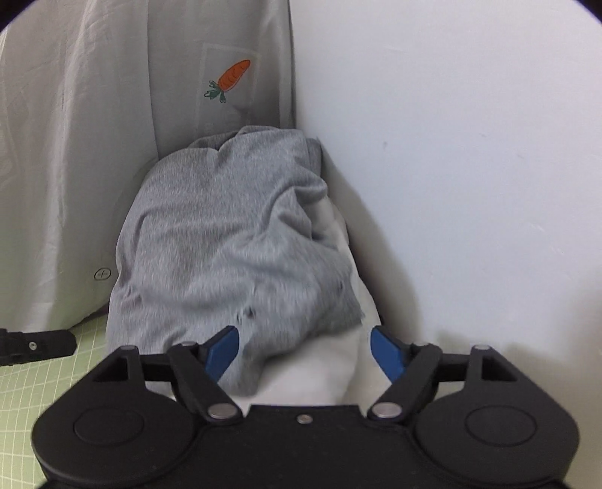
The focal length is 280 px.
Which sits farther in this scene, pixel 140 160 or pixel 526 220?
pixel 140 160

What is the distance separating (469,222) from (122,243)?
0.292 meters

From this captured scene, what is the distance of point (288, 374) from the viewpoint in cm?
15.2

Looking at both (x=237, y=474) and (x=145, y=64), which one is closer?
(x=237, y=474)

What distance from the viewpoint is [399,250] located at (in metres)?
0.206

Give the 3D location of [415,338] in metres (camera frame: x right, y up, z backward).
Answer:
(0.090, -0.065, -0.212)

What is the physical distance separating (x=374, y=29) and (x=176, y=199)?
0.210m

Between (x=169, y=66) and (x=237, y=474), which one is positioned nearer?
(x=237, y=474)

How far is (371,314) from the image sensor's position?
0.591 feet

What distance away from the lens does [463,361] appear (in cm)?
7.9

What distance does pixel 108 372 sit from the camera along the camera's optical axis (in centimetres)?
6.8

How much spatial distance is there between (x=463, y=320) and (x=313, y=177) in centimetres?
15.2

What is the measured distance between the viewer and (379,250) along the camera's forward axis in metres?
0.234

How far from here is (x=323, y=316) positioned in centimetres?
16.2

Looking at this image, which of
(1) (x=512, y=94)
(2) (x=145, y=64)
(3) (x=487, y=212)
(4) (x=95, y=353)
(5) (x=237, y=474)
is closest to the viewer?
(5) (x=237, y=474)

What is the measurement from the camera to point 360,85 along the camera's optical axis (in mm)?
181

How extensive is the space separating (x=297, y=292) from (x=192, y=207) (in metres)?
0.129

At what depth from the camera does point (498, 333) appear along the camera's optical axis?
0.407ft

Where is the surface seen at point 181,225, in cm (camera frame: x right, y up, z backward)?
(-10.2, 2.8, -21.1)

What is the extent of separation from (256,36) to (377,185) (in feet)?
0.708

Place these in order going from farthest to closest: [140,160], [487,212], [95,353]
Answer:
[95,353], [140,160], [487,212]

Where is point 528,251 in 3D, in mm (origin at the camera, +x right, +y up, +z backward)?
(98, 4, -95)
